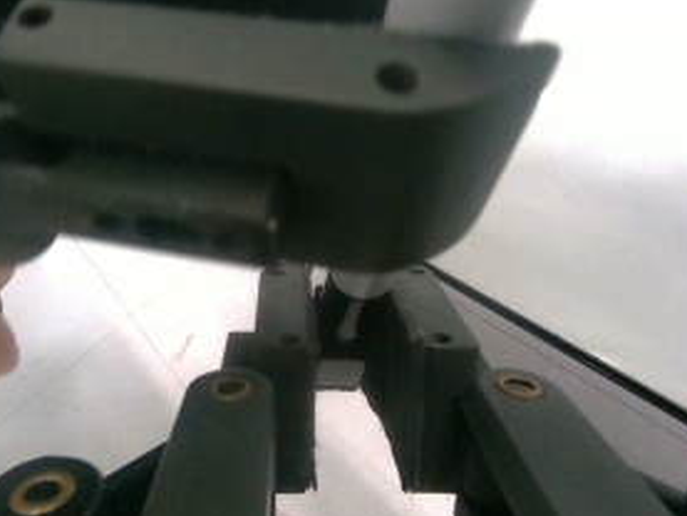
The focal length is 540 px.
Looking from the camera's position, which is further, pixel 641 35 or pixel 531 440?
pixel 641 35

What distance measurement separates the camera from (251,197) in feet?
0.204

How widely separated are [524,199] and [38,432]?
0.710ft

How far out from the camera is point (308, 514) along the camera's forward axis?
159 mm

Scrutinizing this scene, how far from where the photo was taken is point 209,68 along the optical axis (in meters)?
0.057

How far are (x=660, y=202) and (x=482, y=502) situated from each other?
0.507 feet

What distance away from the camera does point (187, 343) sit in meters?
0.220

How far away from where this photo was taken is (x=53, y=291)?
0.896 ft

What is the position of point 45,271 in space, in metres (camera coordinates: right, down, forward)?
(-0.167, 0.008, 0.288)

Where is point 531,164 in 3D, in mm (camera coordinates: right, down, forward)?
(73, -36, 219)

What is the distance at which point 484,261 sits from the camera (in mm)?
197

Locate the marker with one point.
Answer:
[360, 284]

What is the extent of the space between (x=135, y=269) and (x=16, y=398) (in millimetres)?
80

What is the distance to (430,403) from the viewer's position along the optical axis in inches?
3.05

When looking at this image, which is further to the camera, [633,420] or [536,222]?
[536,222]

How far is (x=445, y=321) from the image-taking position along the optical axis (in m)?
0.084

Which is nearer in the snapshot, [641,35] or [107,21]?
[107,21]

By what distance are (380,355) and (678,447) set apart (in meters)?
0.097
